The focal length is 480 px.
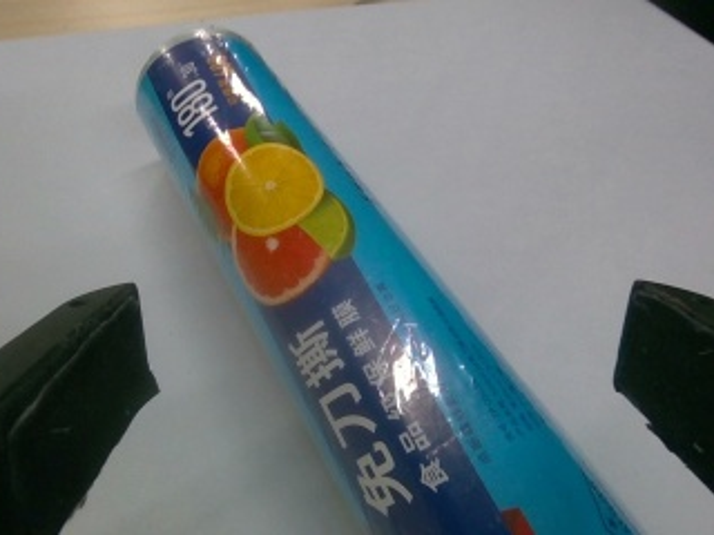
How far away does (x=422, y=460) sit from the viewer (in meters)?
0.111

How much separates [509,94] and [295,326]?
0.249 metres

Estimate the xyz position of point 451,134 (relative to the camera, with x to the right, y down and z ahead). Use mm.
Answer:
(53, -75, 274)

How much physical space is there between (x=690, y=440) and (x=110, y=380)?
3.47 inches

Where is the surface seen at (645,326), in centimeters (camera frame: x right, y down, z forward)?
(4.4, 0.9, 7.5)

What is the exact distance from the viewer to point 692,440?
0.071 meters

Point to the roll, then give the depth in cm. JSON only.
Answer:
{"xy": [326, 290], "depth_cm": 13.0}

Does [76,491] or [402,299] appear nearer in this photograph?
[76,491]

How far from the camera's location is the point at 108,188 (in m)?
0.198

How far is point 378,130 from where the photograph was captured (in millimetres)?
262

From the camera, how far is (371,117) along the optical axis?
0.875 feet

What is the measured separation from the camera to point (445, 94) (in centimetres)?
29.7

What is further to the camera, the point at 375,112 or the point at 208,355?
the point at 375,112

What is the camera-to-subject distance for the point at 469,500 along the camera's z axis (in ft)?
0.349

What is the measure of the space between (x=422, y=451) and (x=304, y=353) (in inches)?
1.54

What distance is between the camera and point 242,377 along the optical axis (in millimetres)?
164

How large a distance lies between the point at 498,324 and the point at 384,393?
10.2 centimetres

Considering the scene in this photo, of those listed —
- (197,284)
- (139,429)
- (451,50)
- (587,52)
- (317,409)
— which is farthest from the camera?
(587,52)
